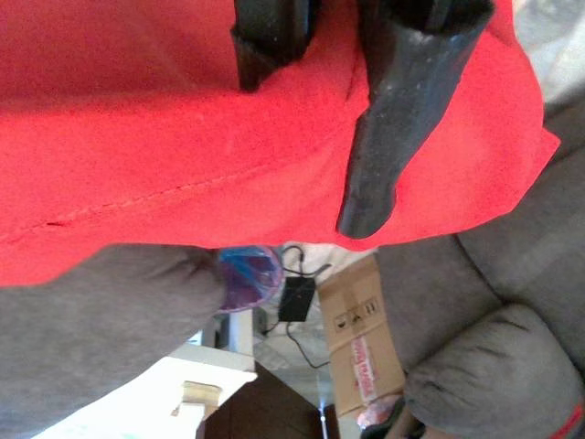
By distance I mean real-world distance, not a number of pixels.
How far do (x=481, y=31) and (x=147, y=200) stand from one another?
6.8cm

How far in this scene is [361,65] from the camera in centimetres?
6.0

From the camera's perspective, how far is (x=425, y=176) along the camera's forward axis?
0.106 m

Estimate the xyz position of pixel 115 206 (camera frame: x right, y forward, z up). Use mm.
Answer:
(-29, 59, 2)

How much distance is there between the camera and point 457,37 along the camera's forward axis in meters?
0.067

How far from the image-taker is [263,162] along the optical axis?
0.197 ft

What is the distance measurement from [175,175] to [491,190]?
0.095m

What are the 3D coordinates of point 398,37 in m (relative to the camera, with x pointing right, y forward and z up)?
(0.018, 0.065, 0.032)

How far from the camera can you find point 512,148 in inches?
4.02

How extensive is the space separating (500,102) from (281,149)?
69 mm

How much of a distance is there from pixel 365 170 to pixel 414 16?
0.094 feet

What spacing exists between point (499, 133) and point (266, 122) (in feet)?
0.244

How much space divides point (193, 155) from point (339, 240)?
0.222 feet

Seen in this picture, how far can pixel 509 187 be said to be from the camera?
0.110 m

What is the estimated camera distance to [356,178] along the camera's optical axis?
0.075 meters

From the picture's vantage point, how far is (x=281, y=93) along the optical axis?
2.20 inches

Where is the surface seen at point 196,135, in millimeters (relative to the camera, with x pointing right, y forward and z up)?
(-15, 55, 12)

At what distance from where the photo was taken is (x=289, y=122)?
0.187 feet
